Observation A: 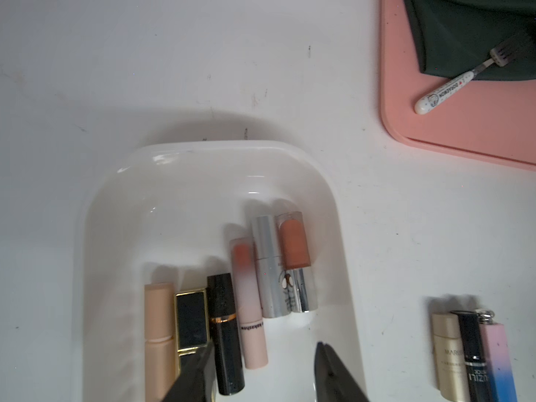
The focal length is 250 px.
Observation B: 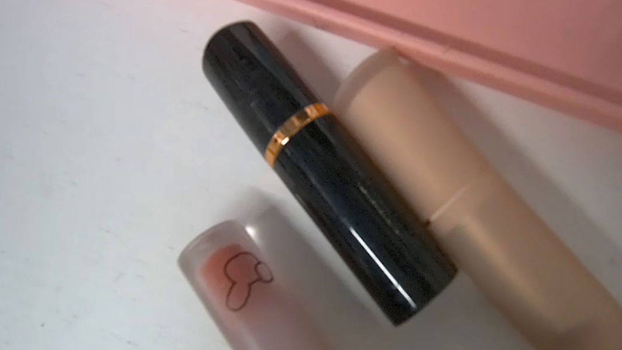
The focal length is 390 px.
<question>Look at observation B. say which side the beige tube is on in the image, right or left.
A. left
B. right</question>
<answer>B. right</answer>
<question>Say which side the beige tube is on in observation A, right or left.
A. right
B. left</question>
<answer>B. left</answer>
